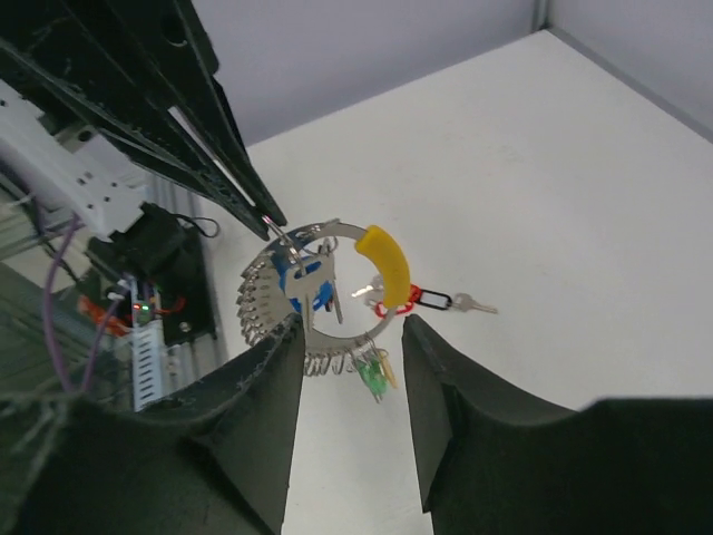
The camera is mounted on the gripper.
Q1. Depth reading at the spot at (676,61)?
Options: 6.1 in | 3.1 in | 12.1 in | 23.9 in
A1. 23.9 in

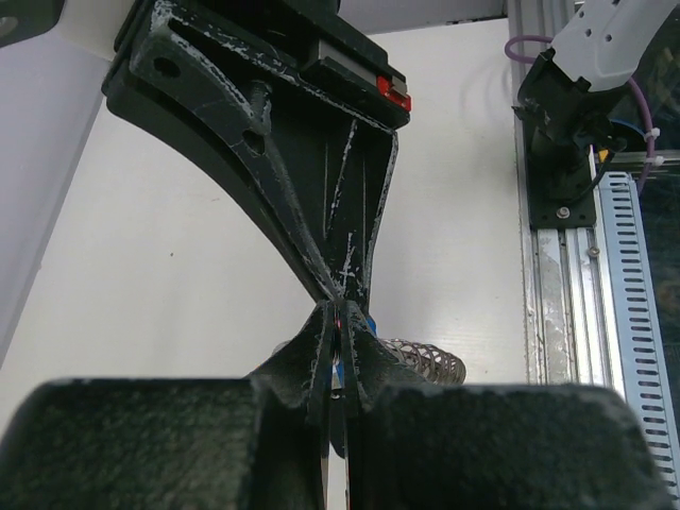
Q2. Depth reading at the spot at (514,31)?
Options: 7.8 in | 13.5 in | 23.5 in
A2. 23.5 in

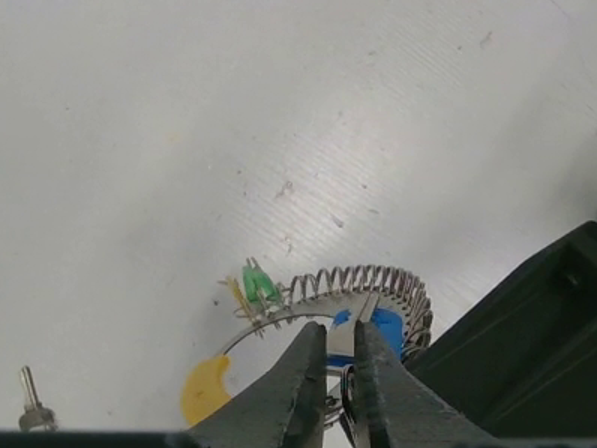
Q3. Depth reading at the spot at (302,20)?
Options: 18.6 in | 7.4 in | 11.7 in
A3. 18.6 in

